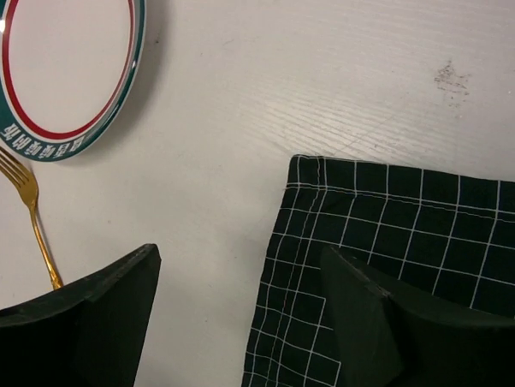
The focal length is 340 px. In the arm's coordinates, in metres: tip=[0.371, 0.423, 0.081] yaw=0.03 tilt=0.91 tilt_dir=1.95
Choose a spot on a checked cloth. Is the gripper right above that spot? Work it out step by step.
Checked cloth: pixel (395, 257)
Where the gripper would land: (284, 235)
Gap right in the picture ≈ 0.063 m
Gap up in the picture ≈ -0.009 m
Picture right, in the arm's axes = (cos(yaw), sin(yaw)) = (cos(0.03), sin(0.03)) = (1.000, 0.030)
Picture up, in the arm's axes = (-sin(yaw), cos(yaw)) = (-0.030, 1.000)
Move = gap right × picture right + gap up × picture up = 0.063 × (1.000, 0.030) + (-0.009) × (-0.030, 1.000) = (0.063, -0.007) m
Target = tip + move = (0.371, 0.423) + (0.063, -0.007) = (0.434, 0.416) m
Distance to move = √(0.063² + (-0.007)²) = 0.063 m
Lined up (within 0.02 m)? 0.063 ≥ 0.02, so no
